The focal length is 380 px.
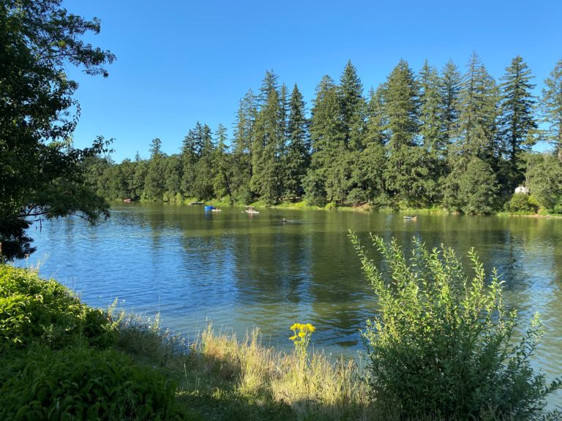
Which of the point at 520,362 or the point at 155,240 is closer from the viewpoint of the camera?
the point at 520,362

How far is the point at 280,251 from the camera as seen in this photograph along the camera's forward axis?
27.5 meters

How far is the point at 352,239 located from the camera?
667cm

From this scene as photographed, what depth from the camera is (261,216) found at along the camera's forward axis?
193 feet

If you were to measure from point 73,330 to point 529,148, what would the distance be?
241 feet

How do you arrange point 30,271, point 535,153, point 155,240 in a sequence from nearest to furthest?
point 30,271
point 155,240
point 535,153

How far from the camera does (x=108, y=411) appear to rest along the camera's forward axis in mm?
2688

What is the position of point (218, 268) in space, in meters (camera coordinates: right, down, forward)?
(-3.60, 3.35, 21.94)

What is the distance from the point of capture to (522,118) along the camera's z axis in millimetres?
64938

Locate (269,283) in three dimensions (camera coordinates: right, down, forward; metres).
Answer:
(-0.55, 3.57, 18.47)

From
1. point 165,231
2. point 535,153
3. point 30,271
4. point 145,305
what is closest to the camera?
point 30,271

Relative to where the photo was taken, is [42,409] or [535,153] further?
[535,153]

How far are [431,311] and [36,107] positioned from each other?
10.0 m

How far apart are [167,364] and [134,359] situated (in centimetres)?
62

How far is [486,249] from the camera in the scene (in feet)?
88.0

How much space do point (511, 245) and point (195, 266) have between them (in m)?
23.6

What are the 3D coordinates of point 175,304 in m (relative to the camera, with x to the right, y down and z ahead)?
(-4.15, 3.72, 15.05)

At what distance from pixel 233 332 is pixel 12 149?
25.8 ft

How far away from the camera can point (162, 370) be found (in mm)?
6199

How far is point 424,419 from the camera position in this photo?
487cm

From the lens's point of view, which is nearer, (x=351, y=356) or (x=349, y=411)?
(x=349, y=411)

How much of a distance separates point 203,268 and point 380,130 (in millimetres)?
58383

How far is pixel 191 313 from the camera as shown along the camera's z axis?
13.9 meters
